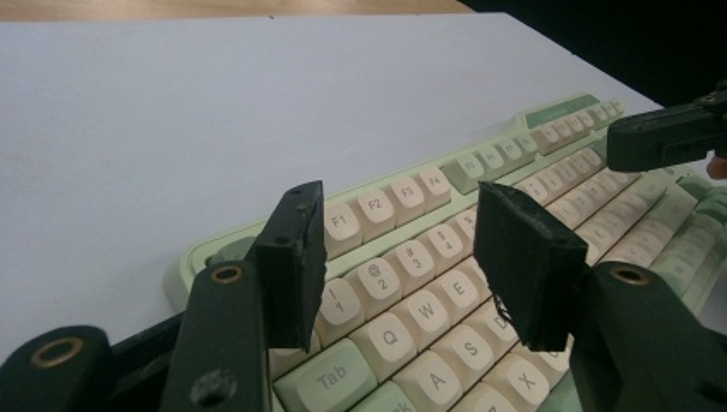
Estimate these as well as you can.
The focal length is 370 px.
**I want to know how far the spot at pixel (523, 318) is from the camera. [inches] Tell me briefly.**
Looks like 3.1 inches.

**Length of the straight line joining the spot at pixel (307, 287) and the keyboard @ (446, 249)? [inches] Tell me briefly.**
Estimated: 3.4 inches.

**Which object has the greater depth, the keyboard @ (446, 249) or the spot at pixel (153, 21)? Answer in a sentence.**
That's the spot at pixel (153, 21).

